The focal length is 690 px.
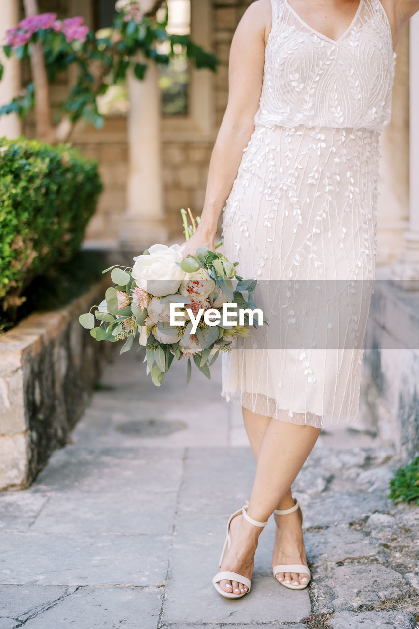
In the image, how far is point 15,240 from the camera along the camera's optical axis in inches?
120

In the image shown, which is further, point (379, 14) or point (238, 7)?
point (238, 7)

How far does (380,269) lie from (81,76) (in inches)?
108

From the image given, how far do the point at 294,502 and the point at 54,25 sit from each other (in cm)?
383

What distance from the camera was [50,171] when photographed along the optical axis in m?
3.52

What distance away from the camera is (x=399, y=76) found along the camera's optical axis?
414cm

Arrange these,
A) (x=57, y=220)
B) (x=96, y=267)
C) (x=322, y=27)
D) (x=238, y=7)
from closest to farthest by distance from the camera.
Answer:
(x=322, y=27)
(x=57, y=220)
(x=96, y=267)
(x=238, y=7)

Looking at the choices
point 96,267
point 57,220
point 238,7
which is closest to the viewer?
point 57,220

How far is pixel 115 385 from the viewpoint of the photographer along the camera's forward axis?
4859mm

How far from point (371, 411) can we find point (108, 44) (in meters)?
3.46

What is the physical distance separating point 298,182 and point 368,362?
209cm

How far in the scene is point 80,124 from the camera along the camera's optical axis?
5656 mm

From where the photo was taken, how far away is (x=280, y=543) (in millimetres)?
2148

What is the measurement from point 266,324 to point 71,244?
283 centimetres

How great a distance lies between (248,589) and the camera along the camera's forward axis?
203 cm

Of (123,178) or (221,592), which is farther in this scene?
(123,178)

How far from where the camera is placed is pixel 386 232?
4453 mm

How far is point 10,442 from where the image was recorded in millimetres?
2830

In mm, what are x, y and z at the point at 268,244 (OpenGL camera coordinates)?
(169, 201, -1975)

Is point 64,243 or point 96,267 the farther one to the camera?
point 96,267

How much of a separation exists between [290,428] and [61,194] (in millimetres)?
2236

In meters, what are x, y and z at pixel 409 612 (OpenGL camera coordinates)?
(0.56, -0.83, -1.92)

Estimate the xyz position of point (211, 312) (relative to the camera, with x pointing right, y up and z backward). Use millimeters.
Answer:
(6, 6, -1774)
